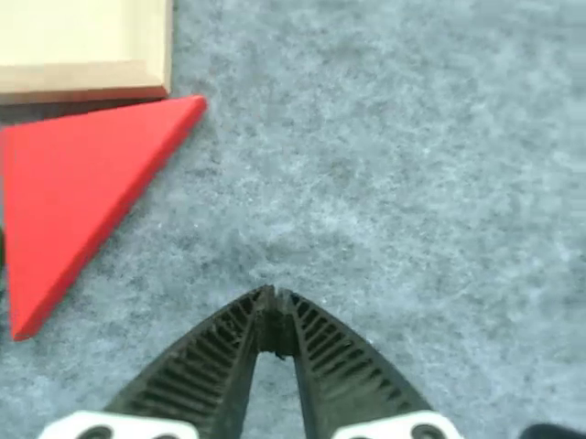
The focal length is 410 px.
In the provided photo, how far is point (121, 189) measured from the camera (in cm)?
13.1

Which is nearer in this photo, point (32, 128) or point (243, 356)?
point (243, 356)

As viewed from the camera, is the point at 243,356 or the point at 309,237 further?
the point at 309,237

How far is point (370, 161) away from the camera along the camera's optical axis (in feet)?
0.470

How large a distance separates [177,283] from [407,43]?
117 mm

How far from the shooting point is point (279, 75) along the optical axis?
14.8 centimetres

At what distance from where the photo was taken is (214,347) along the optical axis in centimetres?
9.6

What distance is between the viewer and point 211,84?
0.147 meters

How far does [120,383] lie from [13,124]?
3.84 inches

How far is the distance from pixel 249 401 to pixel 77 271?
0.069m

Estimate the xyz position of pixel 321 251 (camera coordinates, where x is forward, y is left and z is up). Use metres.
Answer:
(0.139, -0.006, -0.011)

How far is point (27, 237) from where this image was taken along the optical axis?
0.425 feet

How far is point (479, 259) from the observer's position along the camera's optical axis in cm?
13.8

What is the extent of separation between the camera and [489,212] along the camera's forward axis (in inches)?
5.54

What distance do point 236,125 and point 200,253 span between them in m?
0.046

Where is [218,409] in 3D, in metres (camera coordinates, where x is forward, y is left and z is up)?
(0.079, 0.016, -0.036)

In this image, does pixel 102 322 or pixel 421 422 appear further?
pixel 102 322
